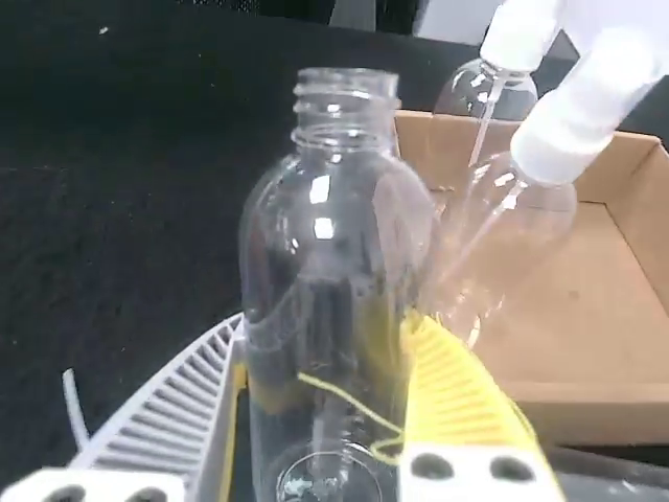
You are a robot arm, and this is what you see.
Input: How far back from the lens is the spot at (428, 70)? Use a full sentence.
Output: From where the picture was taken, the spot at (428, 70) is about 385 millimetres away.
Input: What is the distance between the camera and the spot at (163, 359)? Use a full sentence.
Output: Measured from the camera, the spot at (163, 359) is 202 millimetres away.
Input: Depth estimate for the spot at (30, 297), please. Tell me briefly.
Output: The depth of the spot at (30, 297) is 213 millimetres.
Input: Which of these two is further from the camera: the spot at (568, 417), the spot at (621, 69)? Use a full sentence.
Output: As for the spot at (568, 417) and the spot at (621, 69), the farther away is the spot at (568, 417).
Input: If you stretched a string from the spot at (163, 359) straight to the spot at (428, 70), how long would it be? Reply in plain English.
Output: Straight-line distance, the spot at (163, 359) to the spot at (428, 70): 305 millimetres.
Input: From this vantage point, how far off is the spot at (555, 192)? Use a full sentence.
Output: The spot at (555, 192) appears at a camera distance of 148 millimetres.
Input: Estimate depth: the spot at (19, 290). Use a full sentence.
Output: From where the picture was taken, the spot at (19, 290) is about 215 millimetres away.
